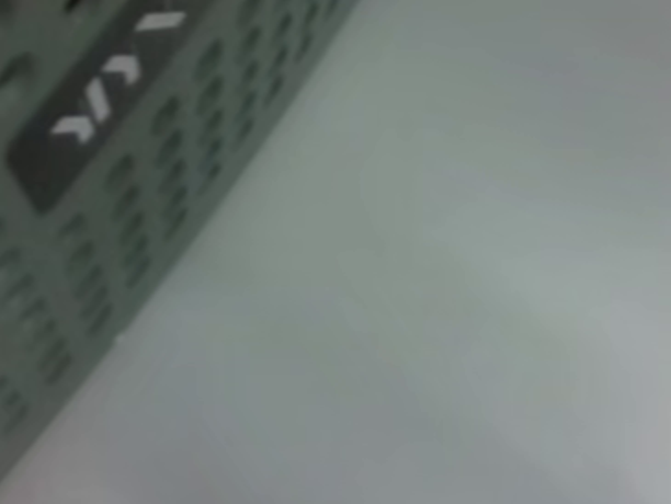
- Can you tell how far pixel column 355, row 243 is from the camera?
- 226mm
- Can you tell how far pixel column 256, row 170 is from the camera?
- 229mm
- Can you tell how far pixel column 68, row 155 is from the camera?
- 126mm
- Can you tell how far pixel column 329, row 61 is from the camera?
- 238mm
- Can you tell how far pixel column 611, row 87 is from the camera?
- 244mm
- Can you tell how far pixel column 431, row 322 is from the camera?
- 223mm
